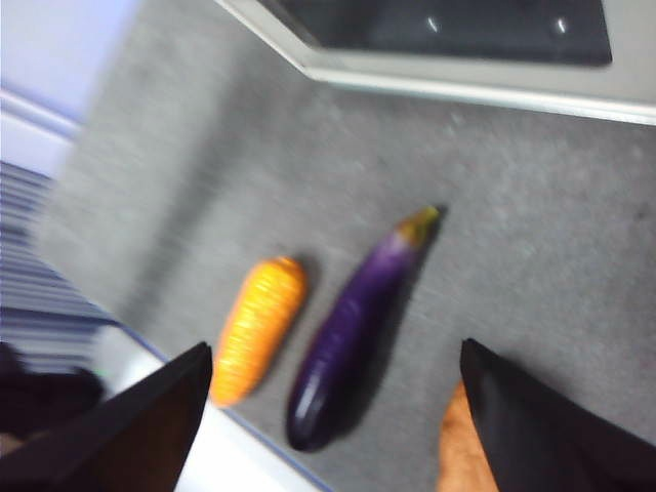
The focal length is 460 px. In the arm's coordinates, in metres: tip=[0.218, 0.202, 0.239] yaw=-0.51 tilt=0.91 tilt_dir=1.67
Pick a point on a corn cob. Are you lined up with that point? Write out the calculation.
Corn cob: pixel (257, 323)
Going straight down, the gripper lands at: (538, 387)
Gap right in the image ≈ -0.198 m
Gap up in the image ≈ 0.049 m
Image right, in the arm's axes = (cos(yaw), sin(yaw)) = (cos(-0.51), sin(-0.51)) = (0.873, -0.488)
Image up, in the arm's axes = (-sin(yaw), cos(yaw)) = (0.488, 0.873)
Move = gap right * image right + gap up * image up = -0.198 * (0.873, -0.488) + 0.049 * (0.488, 0.873) = (-0.149, 0.139) m
New position = tip + move = (0.218, 0.202) + (-0.149, 0.139) = (0.069, 0.341) m
Length of the move = sqrt((-0.149)^2 + 0.139^2) = 0.204 m
Lined up (within 0.02 m)? 0.204 >= 0.02, so no
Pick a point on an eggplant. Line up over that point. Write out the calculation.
Eggplant: pixel (354, 319)
Going straight down, the gripper lands at: (538, 387)
Gap right in the image ≈ -0.106 m
Gap up in the image ≈ 0.045 m
Image right, in the arm's axes = (cos(yaw), sin(yaw)) = (cos(-0.51), sin(-0.51)) = (0.873, -0.488)
Image up, in the arm's axes = (-sin(yaw), cos(yaw)) = (0.488, 0.873)
Move = gap right * image right + gap up * image up = -0.106 * (0.873, -0.488) + 0.045 * (0.488, 0.873) = (-0.071, 0.091) m
New position = tip + move = (0.218, 0.202) + (-0.071, 0.091) = (0.147, 0.293) m
Length of the move = sqrt((-0.071)^2 + 0.091^2) = 0.115 m
Already lined up (within 0.02 m)? 0.115 >= 0.02, so no
